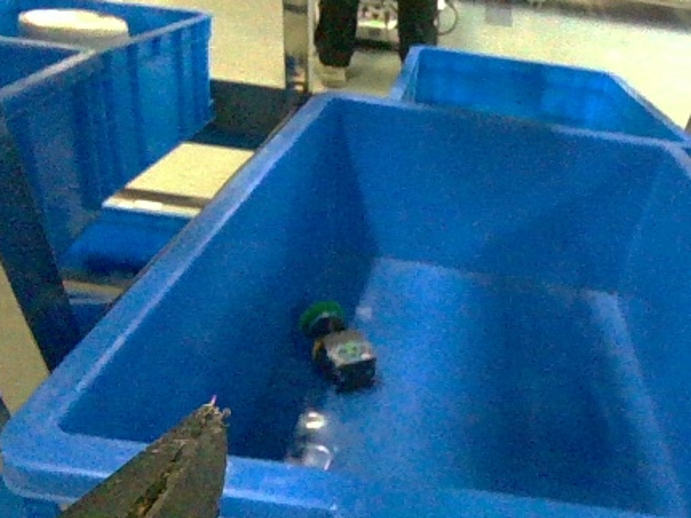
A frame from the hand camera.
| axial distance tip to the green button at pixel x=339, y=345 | 33.4 cm |
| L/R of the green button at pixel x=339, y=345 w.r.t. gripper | left |
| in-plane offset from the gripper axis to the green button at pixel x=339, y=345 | 9.0 cm to the left and 22.4 cm down |
